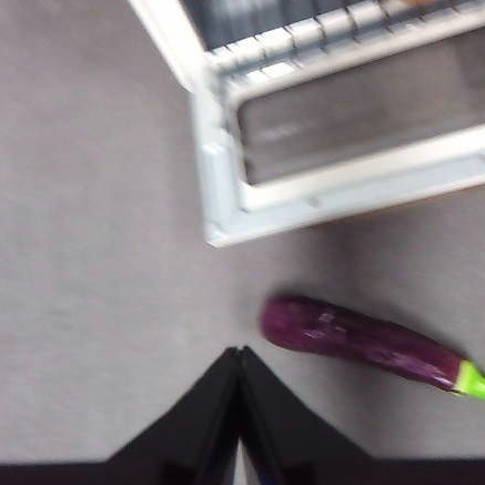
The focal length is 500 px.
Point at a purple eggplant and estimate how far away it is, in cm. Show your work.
Pixel: (363, 341)
Opposite edges: (375, 367), (388, 320)
Size in the image = √((388 − 375)² + (367 − 320)²) = 49 px
Actual size ≈ 3.5 cm
Distance from the camera = focal length × actual size ÷ size in the image = 500 × 3.5 ÷ 49 = 35.7 cm
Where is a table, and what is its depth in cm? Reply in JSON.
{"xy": [42, 273], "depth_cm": 49.2}
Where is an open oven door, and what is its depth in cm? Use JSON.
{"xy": [218, 194], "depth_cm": 40.0}
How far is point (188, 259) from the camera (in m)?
0.454
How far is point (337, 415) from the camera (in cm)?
38.2
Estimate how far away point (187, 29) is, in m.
0.392
